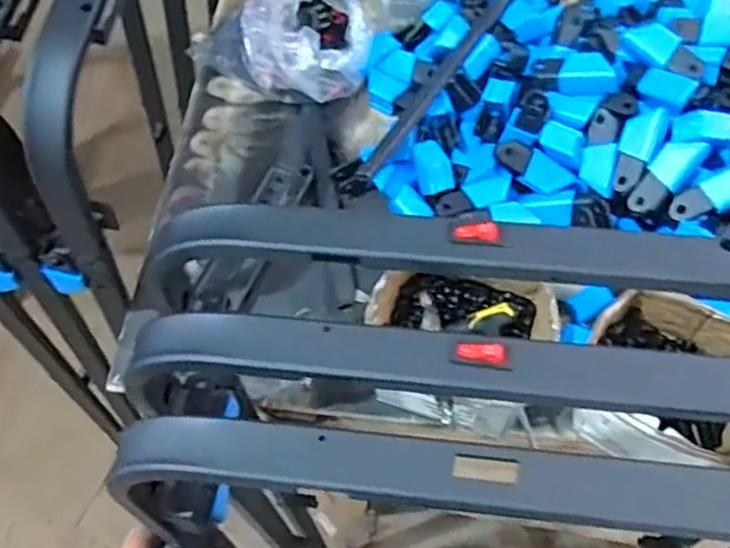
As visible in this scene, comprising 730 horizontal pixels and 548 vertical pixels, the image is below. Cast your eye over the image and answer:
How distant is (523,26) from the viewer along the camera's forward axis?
802 mm

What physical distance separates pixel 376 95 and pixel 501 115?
0.530ft

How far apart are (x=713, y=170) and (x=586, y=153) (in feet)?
0.397

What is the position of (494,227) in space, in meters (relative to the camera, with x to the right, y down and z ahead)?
(0.070, -0.025, 0.379)

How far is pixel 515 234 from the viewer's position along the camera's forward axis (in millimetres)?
385

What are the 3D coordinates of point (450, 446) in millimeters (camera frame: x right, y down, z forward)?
(40, 81, 330)

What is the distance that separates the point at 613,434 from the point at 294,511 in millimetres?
460

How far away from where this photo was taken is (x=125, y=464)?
1.173 ft

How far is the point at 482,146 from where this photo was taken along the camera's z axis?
75.6 centimetres

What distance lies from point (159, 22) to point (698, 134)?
2.500ft

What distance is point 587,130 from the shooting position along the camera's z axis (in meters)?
0.697

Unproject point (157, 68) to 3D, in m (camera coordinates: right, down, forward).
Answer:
(-0.323, -0.320, 1.121)

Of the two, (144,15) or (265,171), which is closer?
(265,171)

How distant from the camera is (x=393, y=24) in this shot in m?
0.849

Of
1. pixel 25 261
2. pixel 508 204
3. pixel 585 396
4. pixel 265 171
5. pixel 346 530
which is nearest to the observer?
pixel 585 396

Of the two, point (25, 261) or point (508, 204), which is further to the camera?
point (508, 204)

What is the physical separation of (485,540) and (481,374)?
3.470 ft

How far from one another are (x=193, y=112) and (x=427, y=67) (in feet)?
0.917

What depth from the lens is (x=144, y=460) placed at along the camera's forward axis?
352mm

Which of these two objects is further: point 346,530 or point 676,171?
point 346,530

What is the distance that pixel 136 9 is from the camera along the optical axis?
1041mm

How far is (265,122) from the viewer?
2.706 feet

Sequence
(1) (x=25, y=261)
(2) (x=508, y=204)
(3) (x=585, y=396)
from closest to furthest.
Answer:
(3) (x=585, y=396) < (1) (x=25, y=261) < (2) (x=508, y=204)
